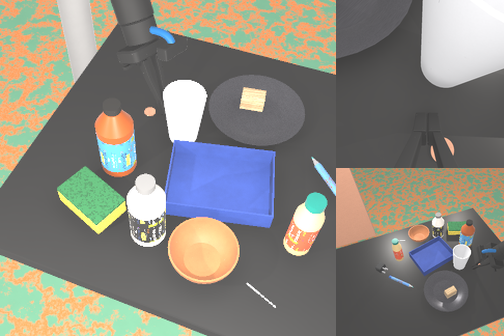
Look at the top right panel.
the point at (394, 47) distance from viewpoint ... 15 cm
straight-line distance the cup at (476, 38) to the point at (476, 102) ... 12 cm
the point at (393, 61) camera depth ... 15 cm
